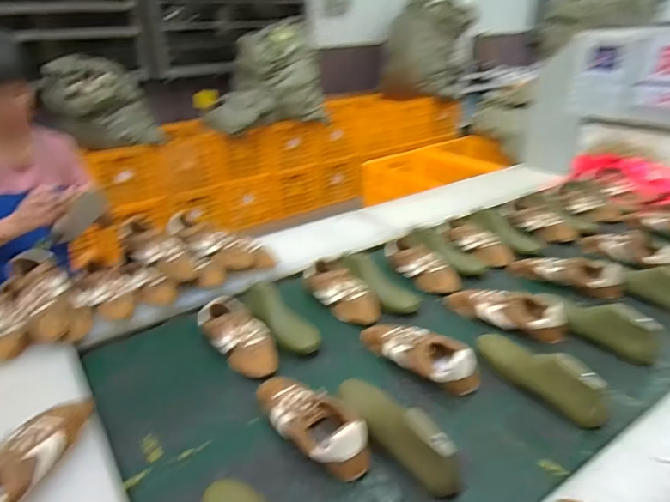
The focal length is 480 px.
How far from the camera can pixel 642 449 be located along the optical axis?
0.773m

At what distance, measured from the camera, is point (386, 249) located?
1447 mm

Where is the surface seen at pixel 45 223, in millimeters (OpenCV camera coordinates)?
(-700, -66, 1128)

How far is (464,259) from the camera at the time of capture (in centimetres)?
141.1

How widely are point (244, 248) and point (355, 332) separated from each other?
408mm

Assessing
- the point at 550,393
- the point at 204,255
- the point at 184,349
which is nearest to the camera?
the point at 550,393

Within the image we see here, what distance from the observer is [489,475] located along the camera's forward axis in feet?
2.607

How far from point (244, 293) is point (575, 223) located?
1.210 metres

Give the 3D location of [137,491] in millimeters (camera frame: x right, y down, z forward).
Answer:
(-305, 370, 724)

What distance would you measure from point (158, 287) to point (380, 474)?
0.729 m

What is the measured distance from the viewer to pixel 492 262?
4.691 feet

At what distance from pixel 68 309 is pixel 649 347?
4.084 ft

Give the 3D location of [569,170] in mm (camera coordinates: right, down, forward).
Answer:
(974, -337, 2080)

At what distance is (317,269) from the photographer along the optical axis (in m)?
1.313

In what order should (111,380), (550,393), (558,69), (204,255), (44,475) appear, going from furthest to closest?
(558,69) → (204,255) → (111,380) → (550,393) → (44,475)

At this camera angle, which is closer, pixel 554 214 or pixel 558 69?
pixel 554 214

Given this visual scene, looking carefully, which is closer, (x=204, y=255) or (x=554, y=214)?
(x=204, y=255)

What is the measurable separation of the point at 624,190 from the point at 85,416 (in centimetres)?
207.1

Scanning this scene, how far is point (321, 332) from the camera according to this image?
3.735 feet

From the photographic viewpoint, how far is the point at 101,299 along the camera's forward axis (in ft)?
3.929

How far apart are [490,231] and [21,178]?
4.613 ft

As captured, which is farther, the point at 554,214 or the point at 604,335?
the point at 554,214

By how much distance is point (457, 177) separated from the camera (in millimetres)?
2485
